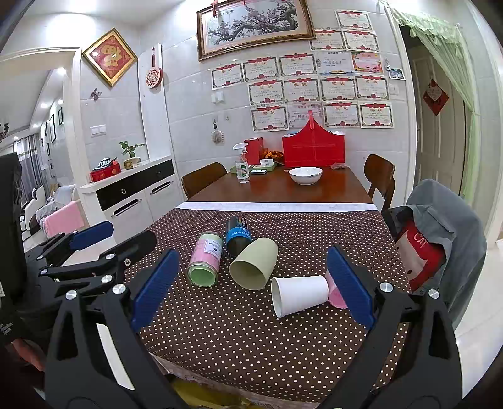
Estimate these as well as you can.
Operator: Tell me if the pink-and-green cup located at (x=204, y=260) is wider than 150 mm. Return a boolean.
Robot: False
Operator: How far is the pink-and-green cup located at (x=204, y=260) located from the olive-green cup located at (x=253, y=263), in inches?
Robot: 4.1 in
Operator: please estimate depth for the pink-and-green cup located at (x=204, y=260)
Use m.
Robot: 0.368 m
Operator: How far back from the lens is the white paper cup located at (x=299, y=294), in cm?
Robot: 26.8 cm
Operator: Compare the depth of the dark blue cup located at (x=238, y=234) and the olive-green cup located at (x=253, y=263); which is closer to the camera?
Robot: The olive-green cup
